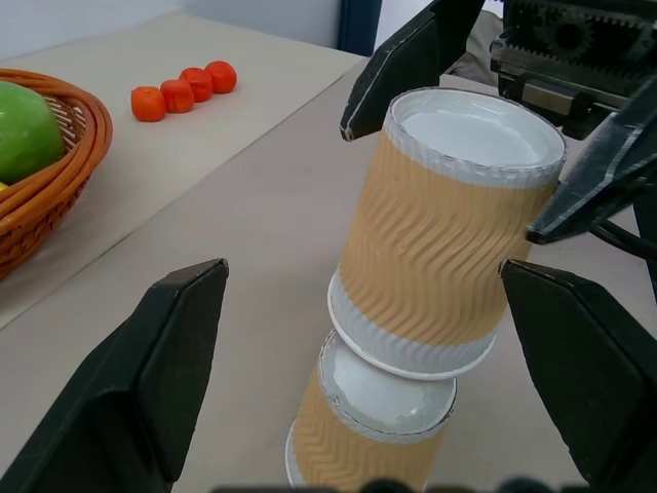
Prompt: From the camera's point of view, which is nearer: the surface at (330, 412) or the top cup seen at (451, 235)?
Response: The top cup seen at (451, 235).

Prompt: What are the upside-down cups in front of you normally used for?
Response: Holding drinks

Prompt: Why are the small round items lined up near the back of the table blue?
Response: They aren't blue; they are red-orange.

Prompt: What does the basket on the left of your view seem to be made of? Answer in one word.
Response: Wicker

